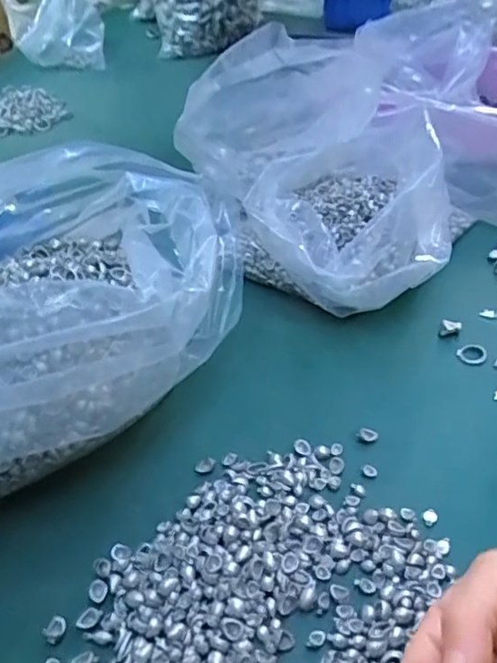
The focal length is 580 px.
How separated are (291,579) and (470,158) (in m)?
0.465

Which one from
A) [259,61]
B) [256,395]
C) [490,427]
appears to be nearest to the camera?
[490,427]

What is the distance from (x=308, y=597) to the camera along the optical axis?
333mm

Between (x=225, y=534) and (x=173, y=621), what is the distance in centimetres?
5.8

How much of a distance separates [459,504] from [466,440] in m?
0.053

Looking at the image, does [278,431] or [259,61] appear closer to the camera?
[278,431]

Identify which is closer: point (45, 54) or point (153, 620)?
point (153, 620)

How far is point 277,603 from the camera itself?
332 mm

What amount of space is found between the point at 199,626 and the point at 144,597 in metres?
0.038

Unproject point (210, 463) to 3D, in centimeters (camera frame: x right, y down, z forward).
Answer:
(-2.8, 9.5, 41.5)

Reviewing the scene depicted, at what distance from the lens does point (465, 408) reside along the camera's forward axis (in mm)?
432

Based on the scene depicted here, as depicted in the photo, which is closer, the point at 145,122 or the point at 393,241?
the point at 393,241

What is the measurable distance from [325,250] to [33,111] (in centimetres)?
66.7

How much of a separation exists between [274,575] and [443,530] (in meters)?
0.111

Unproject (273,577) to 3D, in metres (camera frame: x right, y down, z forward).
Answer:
(0.015, 0.146, 0.340)

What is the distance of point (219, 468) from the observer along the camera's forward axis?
0.411m

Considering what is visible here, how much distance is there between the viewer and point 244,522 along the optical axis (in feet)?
1.199

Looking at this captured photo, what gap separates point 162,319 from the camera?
0.366 meters

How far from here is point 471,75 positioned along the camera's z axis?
0.635 m

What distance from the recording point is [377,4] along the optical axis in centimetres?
100.8

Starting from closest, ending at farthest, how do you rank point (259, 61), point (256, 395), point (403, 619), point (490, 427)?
point (403, 619) → point (490, 427) → point (256, 395) → point (259, 61)

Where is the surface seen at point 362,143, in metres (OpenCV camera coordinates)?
(0.115, -0.189, 0.579)

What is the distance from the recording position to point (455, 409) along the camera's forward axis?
0.433 m
